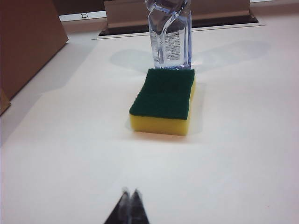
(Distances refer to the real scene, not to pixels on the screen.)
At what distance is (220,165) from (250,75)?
0.573 ft

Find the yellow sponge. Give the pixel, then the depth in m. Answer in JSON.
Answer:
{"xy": [164, 101], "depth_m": 0.260}

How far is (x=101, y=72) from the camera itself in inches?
15.26

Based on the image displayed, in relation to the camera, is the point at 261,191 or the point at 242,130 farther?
the point at 242,130

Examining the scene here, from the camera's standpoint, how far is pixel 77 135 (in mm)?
272

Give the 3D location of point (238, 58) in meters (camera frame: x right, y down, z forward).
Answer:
(0.147, -0.091, 0.365)

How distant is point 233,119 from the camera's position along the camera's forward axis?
259 mm

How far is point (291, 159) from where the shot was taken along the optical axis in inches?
8.26

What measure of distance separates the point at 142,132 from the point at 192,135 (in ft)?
0.202

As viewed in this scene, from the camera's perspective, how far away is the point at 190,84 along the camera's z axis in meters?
0.280

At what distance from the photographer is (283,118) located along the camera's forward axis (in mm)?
251

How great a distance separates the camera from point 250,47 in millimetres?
386

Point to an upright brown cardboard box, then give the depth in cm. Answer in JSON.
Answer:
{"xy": [26, 42], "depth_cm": 38.2}

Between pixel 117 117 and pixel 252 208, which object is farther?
pixel 117 117

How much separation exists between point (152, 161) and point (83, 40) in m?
0.399

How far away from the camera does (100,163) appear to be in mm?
235

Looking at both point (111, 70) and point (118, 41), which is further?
point (118, 41)

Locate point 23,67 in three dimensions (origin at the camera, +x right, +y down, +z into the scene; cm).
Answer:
(-22.6, -7.6, 37.5)

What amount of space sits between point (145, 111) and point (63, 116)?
131 millimetres
